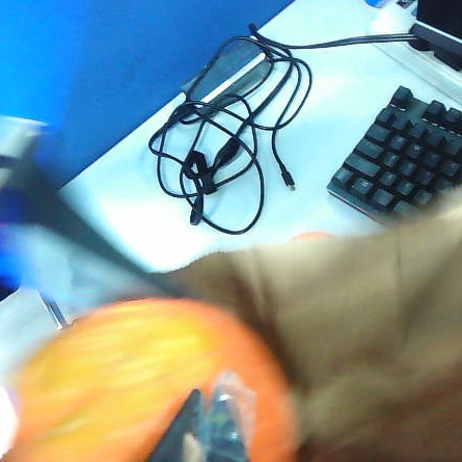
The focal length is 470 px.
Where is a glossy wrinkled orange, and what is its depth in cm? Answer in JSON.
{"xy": [102, 391], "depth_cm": 9.7}
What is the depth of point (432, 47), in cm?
52.0
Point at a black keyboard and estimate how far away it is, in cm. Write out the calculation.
Pixel: (420, 150)
Opposite edges: (408, 216), (454, 108)
Apparent span = √((454 − 408)² + (216 − 108)²) = 117 px
Physical span ≈ 12.3 cm
Depth = focal length × physical span ÷ apparent span = 470 × 12.3 ÷ 117 = 49.4 cm
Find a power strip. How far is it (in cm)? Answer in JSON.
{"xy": [395, 18], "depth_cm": 56.0}
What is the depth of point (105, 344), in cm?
10.5
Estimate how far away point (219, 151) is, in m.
0.56
